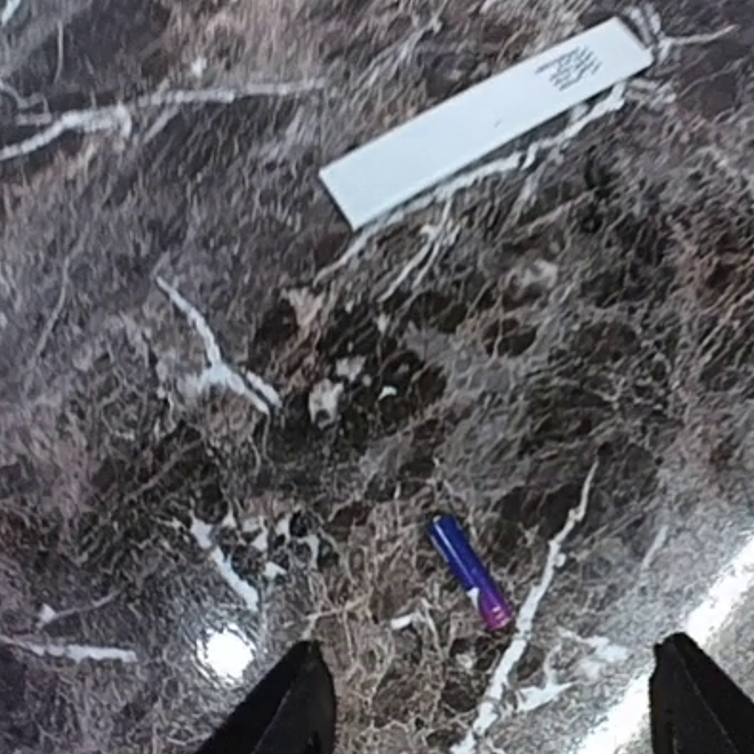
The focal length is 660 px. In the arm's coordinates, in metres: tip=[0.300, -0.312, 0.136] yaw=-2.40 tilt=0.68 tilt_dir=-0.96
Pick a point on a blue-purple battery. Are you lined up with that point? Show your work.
Blue-purple battery: at (445, 531)
Where the gripper would land, going straight down: (453, 573)
Offset right in the picture ≈ -0.003 m
Offset up in the picture ≈ 0.015 m
Picture right, in the arm's axes = (cos(yaw), sin(yaw)) = (cos(-2.40), sin(-2.40)) = (-0.737, -0.675)
Picture up, in the arm's axes = (-sin(yaw), cos(yaw)) = (0.675, -0.737)
Move = offset right × picture right + offset up × picture up = -0.003 × (-0.737, -0.675) + 0.015 × (0.675, -0.737) = (0.012, -0.009) m
Target = tip + move = (0.300, -0.312) + (0.012, -0.009) = (0.312, -0.321) m
Distance to move = √(0.012² + (-0.009)²) = 0.015 m
Lined up (within 0.02 m)? 0.015 < 0.02, so yes
